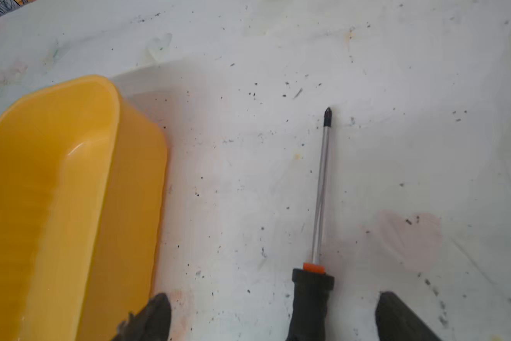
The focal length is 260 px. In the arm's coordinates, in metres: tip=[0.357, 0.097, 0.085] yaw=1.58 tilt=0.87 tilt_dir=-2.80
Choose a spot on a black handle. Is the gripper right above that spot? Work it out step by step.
Black handle: at (311, 314)
Spot straight below the gripper: (316, 282)
Gap right in the picture ~ -0.003 m
Gap up in the picture ~ -0.016 m
Picture right, in the arm's axes = (cos(yaw), sin(yaw)) = (cos(1.58), sin(1.58)) = (-0.009, 1.000)
Picture up, in the arm's axes = (-sin(yaw), cos(yaw)) = (-1.000, -0.009)
Move = gap right * picture right + gap up * picture up = -0.003 * (-0.009, 1.000) + (-0.016) * (-1.000, -0.009) = (0.016, -0.003) m
Goal = tip + move = (0.357, 0.097) + (0.016, -0.003) = (0.373, 0.094) m
Length of the move = sqrt(0.016**2 + (-0.003)**2) = 0.016 m
Lined up (within 0.02 m)? 0.016 < 0.02, so yes
